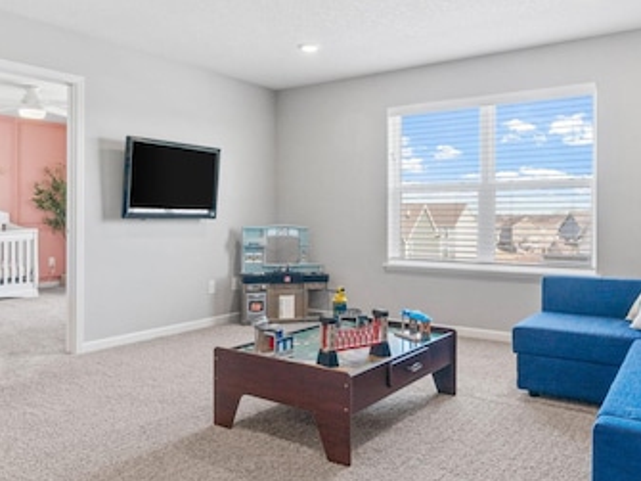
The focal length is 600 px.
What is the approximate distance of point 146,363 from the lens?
4.23 meters

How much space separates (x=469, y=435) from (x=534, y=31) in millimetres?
2958

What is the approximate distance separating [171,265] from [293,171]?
170 cm

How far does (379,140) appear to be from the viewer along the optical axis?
5.61 meters

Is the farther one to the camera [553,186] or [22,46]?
[553,186]

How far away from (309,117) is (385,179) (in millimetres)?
1100

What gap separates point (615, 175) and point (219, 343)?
129 inches

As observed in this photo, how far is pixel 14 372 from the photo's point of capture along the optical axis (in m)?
3.98

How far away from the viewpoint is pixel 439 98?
5.25 metres

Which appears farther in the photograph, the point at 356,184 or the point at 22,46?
the point at 356,184

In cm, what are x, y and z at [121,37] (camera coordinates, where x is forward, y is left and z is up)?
(451, 155, 158)

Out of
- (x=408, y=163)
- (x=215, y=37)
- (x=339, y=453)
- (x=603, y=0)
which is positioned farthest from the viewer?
(x=408, y=163)

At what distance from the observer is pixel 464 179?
5217mm

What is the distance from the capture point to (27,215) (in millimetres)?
8503

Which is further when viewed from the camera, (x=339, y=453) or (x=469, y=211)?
(x=469, y=211)

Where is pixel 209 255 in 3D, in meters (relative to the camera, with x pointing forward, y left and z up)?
(5.59, 1.05, -0.14)

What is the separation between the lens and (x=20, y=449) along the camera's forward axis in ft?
8.82

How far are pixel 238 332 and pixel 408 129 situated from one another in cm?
241

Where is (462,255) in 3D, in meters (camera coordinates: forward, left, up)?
(5.27, -1.24, -0.12)

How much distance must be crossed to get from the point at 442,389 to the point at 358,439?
0.87 meters

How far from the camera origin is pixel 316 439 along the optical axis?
2.83 meters

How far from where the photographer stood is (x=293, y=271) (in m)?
5.74

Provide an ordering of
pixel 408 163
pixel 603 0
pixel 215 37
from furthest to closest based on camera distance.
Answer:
1. pixel 408 163
2. pixel 215 37
3. pixel 603 0
